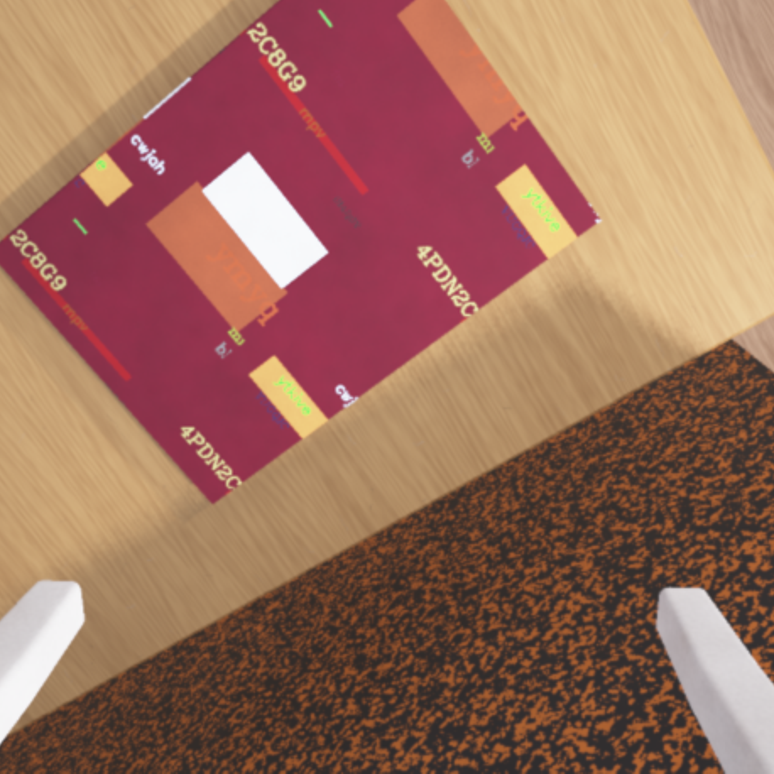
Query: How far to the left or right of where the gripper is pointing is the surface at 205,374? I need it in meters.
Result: About 0.094 meters left, I think.
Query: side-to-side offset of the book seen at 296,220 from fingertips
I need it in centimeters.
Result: About 4.8 centimeters left, I think.
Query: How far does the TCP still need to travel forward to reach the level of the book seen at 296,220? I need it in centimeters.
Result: 25.9 centimeters from the fingertips.
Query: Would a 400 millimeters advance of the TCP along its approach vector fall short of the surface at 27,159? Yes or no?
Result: No.
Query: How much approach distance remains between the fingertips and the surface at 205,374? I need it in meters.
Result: Something like 0.259 meters.
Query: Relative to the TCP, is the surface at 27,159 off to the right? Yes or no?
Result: No.
